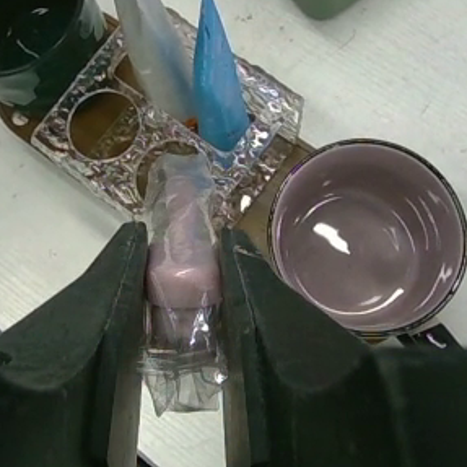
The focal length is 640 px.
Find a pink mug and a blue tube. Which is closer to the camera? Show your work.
Pink mug: pixel (368, 235), depth ≈ 36.4 cm
Blue tube: pixel (217, 87), depth ≈ 26.5 cm
Comparison: 26.5 < 36.4
Closer: blue tube
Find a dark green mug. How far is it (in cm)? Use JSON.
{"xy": [10, 10], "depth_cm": 41.0}
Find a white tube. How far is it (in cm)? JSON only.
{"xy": [135, 13], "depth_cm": 26.3}
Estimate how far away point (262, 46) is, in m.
0.439
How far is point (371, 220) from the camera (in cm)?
36.2
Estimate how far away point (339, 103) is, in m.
0.422
